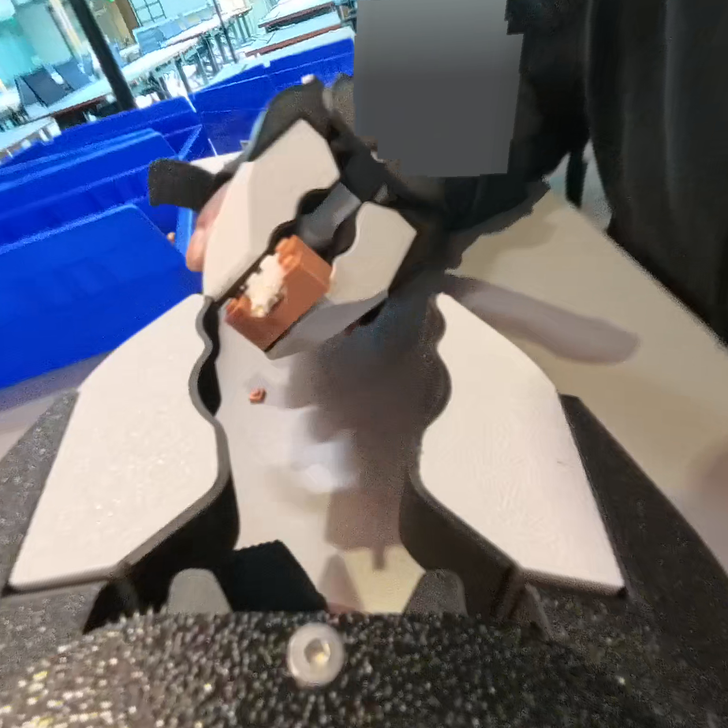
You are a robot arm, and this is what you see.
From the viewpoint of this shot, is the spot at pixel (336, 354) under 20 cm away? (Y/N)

N

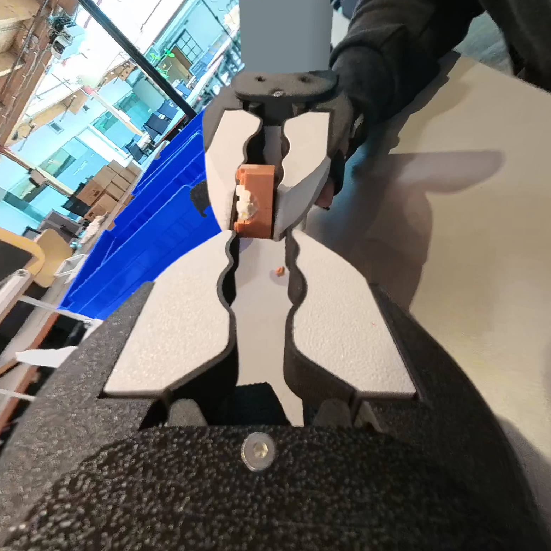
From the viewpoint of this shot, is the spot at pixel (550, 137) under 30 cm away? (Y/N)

Y

